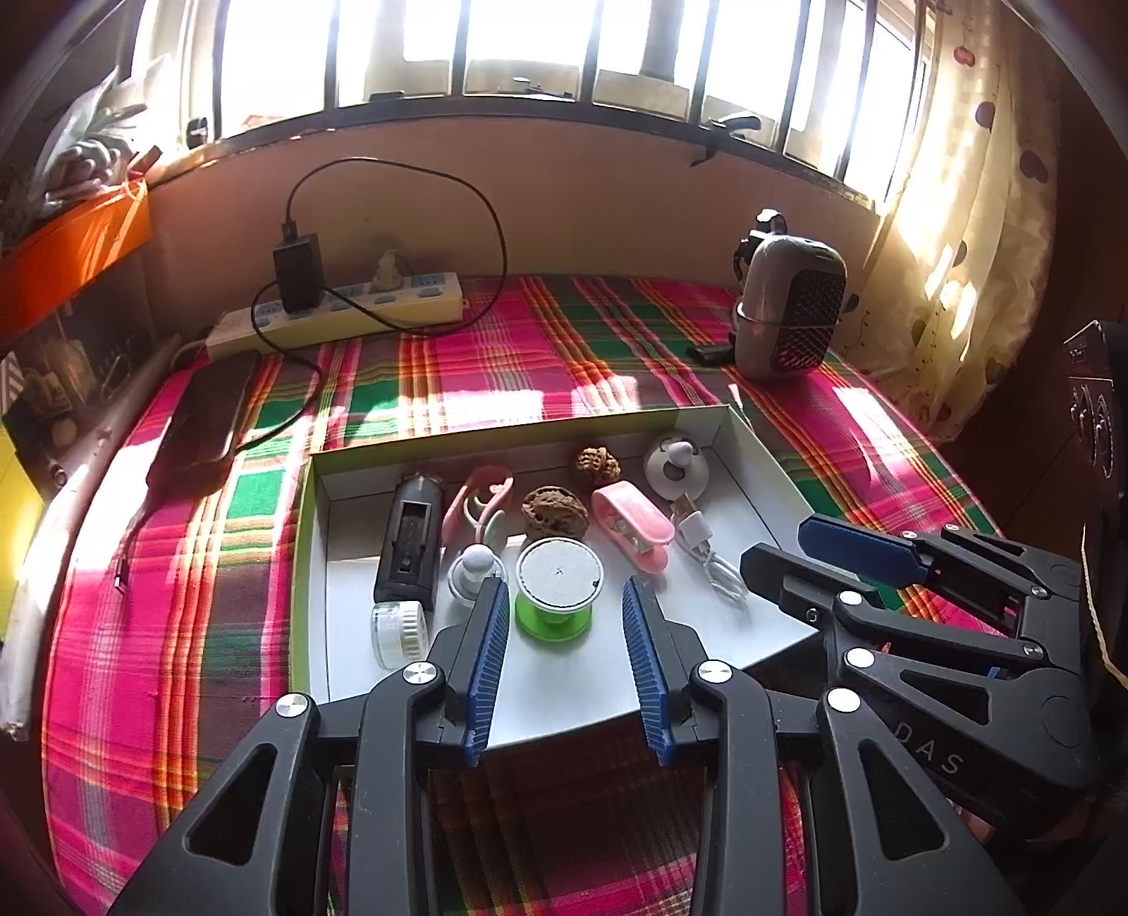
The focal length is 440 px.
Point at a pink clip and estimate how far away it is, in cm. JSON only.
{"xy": [630, 525], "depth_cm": 19.7}
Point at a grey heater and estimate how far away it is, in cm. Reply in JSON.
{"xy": [789, 310], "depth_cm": 29.8}
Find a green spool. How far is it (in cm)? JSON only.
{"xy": [558, 585], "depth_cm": 16.1}
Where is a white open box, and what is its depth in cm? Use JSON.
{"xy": [493, 444], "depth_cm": 22.1}
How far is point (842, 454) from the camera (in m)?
0.301
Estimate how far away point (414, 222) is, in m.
0.399
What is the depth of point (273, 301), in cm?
34.5
